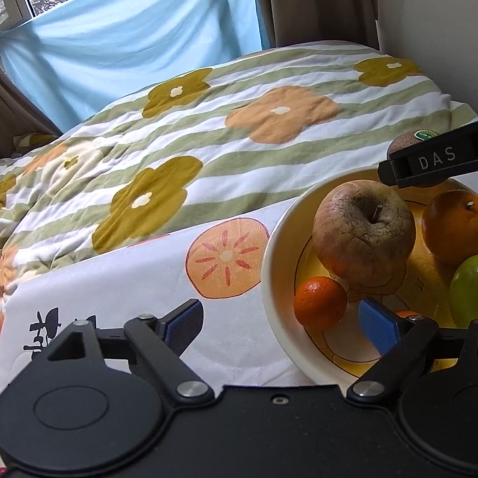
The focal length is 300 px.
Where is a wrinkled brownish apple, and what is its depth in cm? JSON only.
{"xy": [364, 233], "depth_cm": 17.2}
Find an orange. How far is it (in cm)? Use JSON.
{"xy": [457, 222], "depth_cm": 17.9}
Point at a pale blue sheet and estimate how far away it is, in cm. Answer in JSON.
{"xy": [173, 16], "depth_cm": 102.0}
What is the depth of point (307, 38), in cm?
112.2
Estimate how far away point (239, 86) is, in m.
0.848
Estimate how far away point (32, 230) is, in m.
0.669
